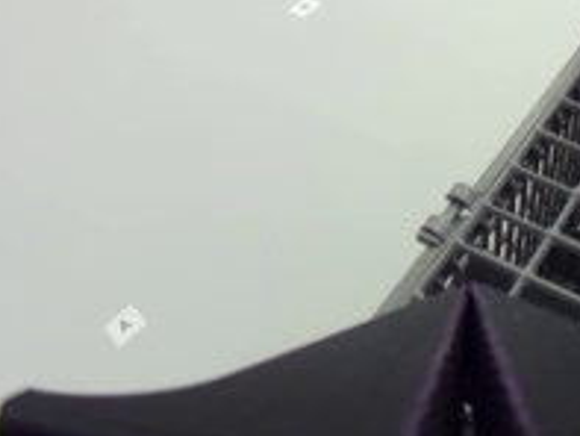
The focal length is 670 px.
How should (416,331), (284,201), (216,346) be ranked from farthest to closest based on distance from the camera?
1. (284,201)
2. (216,346)
3. (416,331)

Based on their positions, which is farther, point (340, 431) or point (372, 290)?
point (372, 290)

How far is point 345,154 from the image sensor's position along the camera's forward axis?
33.8 centimetres

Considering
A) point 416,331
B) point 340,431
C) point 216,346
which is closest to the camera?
point 340,431

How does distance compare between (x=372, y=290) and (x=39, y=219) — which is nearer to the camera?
(x=372, y=290)

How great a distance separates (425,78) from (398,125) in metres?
0.038

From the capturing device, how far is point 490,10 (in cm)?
38.3

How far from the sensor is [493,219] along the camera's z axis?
15.3cm

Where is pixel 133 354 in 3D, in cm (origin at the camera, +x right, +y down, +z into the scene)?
(-7.3, 6.2, 29.6)

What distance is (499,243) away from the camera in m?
0.152

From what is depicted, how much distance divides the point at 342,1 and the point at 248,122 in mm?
115

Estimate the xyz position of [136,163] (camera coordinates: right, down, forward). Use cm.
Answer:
(-8.6, -2.8, 36.5)

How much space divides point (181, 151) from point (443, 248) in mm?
237

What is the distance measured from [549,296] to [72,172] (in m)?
0.298

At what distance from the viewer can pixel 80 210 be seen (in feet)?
1.157

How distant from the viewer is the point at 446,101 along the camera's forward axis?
0.346m

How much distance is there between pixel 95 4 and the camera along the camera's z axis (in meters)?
0.474

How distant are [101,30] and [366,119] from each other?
0.217 meters

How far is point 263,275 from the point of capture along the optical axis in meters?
0.306

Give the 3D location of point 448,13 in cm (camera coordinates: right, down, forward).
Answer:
(9.6, -12.6, 38.8)

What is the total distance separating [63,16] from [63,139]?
137 mm

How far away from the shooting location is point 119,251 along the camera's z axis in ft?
1.085

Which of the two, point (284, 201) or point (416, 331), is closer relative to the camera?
point (416, 331)
